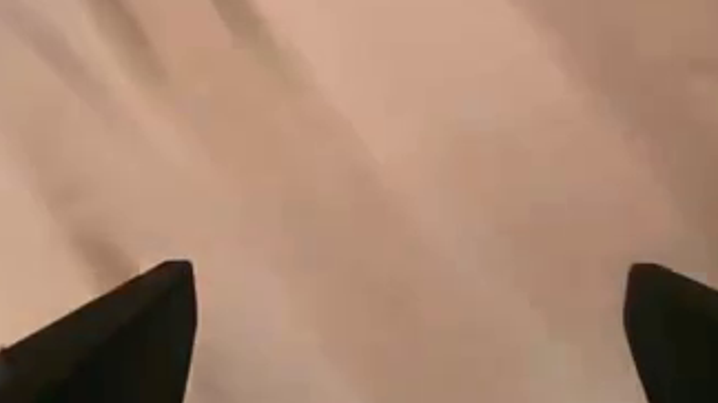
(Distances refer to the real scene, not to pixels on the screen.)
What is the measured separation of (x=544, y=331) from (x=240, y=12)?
105 millimetres

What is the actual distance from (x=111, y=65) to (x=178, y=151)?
29 millimetres

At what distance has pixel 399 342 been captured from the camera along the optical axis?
6.83 inches

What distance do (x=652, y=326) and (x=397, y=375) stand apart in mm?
85

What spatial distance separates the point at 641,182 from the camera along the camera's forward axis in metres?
0.158

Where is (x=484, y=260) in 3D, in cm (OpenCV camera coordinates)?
(2.9, 1.3, 16.7)

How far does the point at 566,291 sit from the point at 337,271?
0.053 m

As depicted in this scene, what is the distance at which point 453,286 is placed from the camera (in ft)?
0.555

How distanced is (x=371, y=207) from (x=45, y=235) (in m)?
0.090

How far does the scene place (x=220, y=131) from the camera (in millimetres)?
178

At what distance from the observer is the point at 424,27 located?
165mm

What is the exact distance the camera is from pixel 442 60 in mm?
165

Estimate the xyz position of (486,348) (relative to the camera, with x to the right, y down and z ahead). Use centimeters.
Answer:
(3.0, 3.4, 16.9)

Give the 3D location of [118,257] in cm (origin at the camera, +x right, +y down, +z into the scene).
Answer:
(-6.3, 1.5, 18.8)

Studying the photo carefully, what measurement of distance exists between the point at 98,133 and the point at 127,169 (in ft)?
0.040

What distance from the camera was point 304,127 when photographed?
0.173 metres

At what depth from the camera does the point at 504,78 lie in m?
0.162

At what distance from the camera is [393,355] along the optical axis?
0.174m
